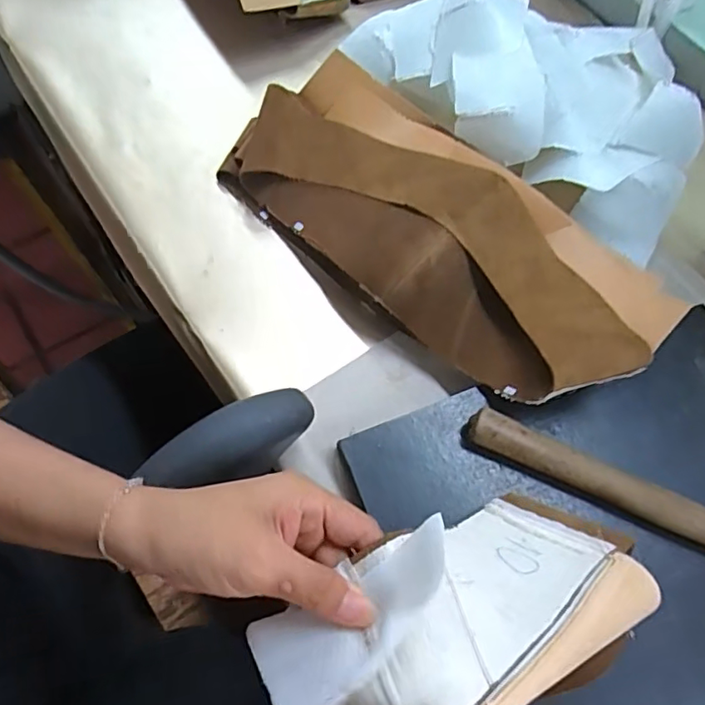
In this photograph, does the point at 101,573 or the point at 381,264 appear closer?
the point at 381,264

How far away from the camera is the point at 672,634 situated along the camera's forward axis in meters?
0.361

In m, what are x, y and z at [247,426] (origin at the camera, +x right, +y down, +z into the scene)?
(-0.064, 0.044, 0.339)

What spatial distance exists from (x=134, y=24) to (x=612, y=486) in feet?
1.857

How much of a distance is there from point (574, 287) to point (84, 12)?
52.6 centimetres

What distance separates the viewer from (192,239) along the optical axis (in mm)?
458

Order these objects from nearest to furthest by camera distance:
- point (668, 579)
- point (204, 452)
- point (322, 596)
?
1. point (322, 596)
2. point (204, 452)
3. point (668, 579)

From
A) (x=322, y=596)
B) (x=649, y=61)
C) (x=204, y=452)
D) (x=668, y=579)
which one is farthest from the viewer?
(x=649, y=61)

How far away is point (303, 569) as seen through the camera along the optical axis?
25.5 centimetres

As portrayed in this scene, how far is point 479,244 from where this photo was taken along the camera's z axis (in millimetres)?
408

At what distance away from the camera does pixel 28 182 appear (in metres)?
0.760

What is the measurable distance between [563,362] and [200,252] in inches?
11.11

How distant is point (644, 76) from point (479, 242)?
9.65 inches

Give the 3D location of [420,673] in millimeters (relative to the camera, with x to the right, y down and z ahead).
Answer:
(28, 136, 241)

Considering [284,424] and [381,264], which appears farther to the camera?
[381,264]

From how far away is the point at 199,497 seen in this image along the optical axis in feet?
0.889

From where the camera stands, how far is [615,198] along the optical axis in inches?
18.17

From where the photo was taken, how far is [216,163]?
1.605ft

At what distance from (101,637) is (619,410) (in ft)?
1.521

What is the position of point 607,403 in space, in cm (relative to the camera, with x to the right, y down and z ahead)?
(18.2, 3.7, 42.2)

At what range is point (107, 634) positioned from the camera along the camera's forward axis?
1.595 feet

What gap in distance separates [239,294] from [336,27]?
30.9 cm

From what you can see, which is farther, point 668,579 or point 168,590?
point 168,590
